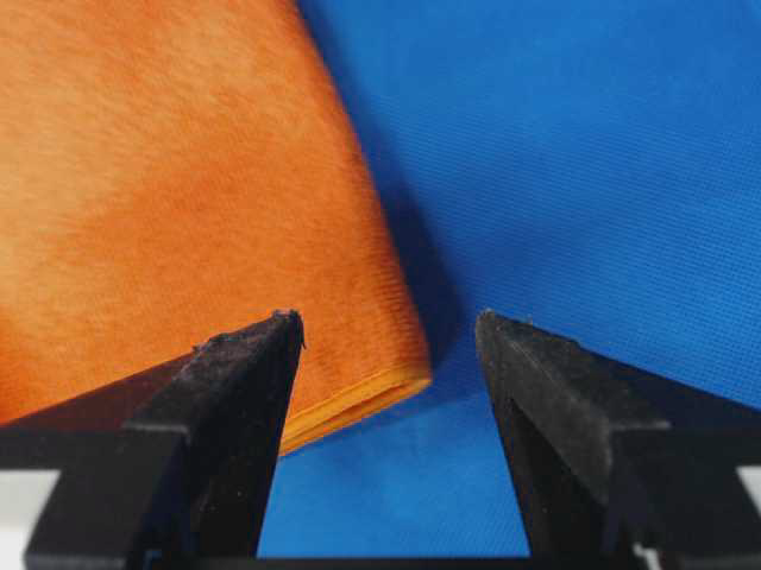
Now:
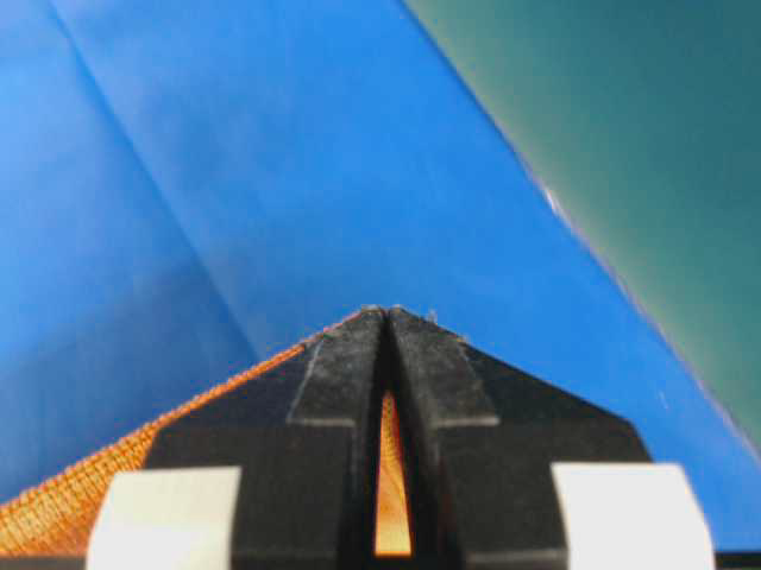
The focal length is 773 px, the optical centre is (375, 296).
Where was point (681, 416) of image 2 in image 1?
out of view
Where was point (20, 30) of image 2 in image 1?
out of view
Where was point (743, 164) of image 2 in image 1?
out of view
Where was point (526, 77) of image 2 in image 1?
out of view
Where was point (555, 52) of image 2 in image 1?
out of view
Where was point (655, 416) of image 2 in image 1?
out of view
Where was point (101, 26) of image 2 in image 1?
out of view
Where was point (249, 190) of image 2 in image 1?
out of view
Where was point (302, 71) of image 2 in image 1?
out of view
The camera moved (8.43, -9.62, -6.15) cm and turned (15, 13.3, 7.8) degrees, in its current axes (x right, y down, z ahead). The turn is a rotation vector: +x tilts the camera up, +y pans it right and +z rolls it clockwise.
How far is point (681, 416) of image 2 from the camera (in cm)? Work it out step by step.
Same point in image 1: out of view, so can't triangulate
Estimated depth ≈ 34.2 cm
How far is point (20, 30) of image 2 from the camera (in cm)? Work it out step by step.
Same point in image 1: out of view, so can't triangulate
Estimated depth ≈ 42.1 cm
